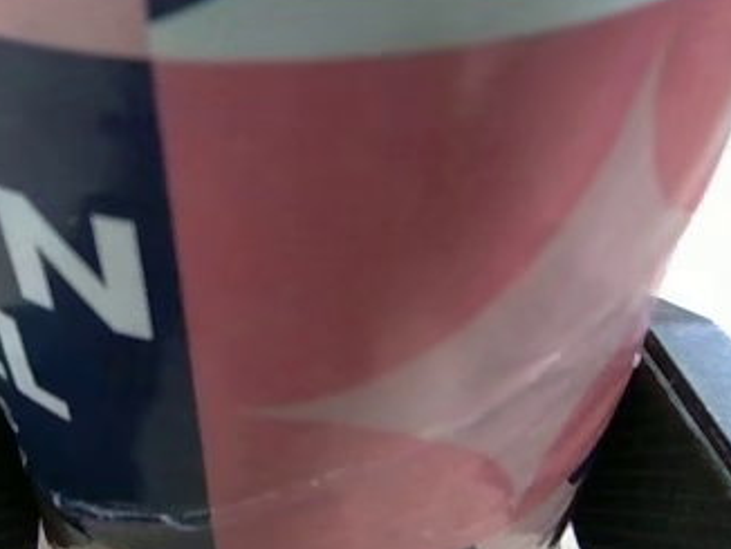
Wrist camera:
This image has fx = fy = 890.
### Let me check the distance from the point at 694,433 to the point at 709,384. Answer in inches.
roughly 0.2 inches

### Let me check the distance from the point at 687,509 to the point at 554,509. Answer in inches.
roughly 0.4 inches

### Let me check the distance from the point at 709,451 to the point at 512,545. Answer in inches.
roughly 0.6 inches

